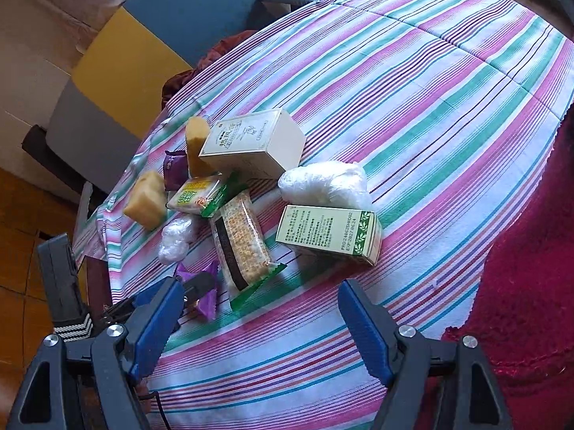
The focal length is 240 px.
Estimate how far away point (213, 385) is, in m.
0.188
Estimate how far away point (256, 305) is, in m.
0.200
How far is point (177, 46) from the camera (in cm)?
70.6
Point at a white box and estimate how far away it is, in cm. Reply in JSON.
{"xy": [262, 144], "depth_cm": 20.2}
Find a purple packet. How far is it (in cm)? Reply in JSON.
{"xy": [176, 163], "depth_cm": 32.0}
